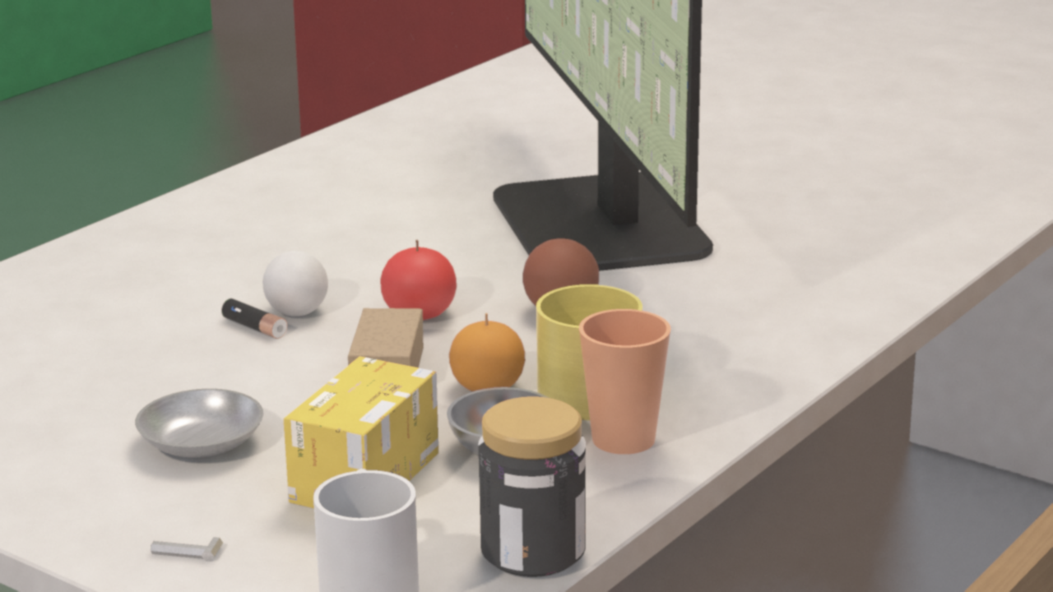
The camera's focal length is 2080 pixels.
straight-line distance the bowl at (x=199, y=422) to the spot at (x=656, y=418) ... 1.2 feet.
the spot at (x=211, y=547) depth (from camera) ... 4.7 feet.
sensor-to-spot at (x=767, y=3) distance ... 8.8 feet.
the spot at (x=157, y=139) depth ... 13.3 feet.
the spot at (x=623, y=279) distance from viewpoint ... 6.1 feet.
